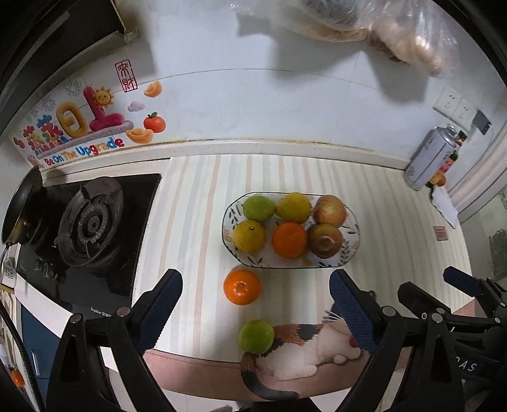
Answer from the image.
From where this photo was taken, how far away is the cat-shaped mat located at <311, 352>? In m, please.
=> The depth is 0.280 metres.
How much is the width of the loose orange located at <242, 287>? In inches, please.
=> Roughly 2.5 inches.
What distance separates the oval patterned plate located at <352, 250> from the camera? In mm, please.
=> Close to 349 millimetres.
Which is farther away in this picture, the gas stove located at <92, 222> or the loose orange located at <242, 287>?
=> The gas stove sits farther back.
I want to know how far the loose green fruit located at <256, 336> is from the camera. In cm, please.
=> 25.6 centimetres or so.
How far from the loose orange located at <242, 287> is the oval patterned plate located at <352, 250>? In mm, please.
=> Close to 223 millimetres.
